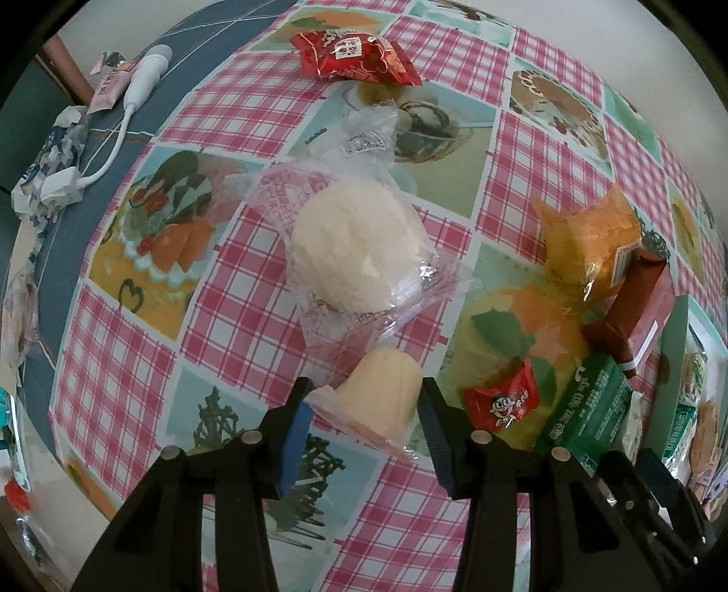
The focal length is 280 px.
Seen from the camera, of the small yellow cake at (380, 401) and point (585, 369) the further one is point (585, 369).
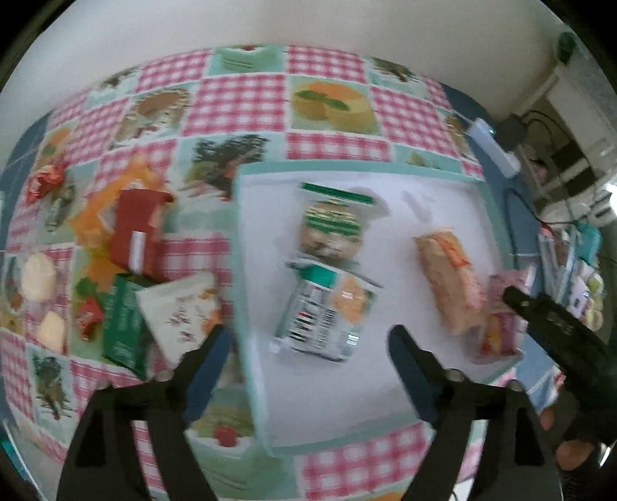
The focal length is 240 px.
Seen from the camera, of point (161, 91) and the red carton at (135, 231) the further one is point (161, 91).
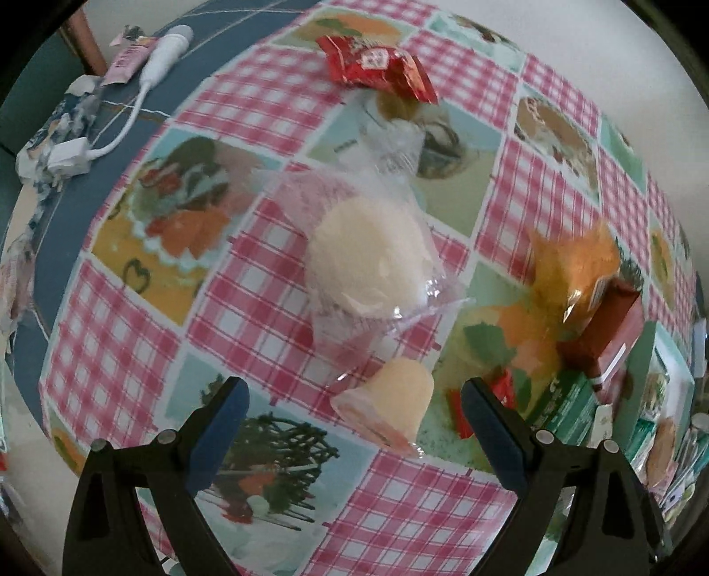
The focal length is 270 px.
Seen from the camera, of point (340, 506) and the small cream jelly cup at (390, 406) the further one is point (340, 506).
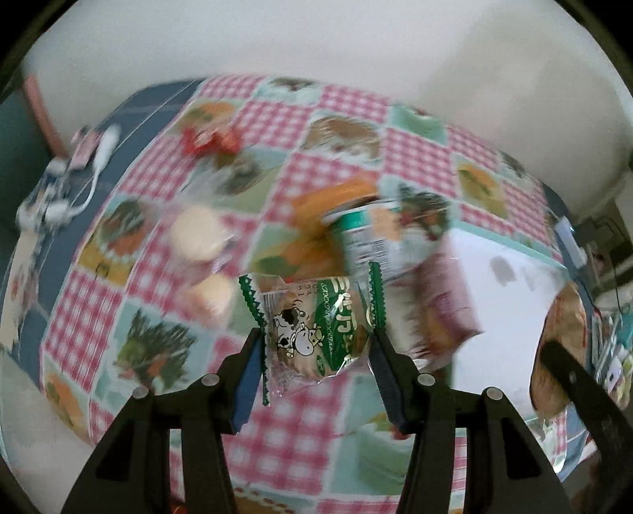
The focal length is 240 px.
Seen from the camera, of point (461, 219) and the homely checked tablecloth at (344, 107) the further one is the homely checked tablecloth at (344, 107).
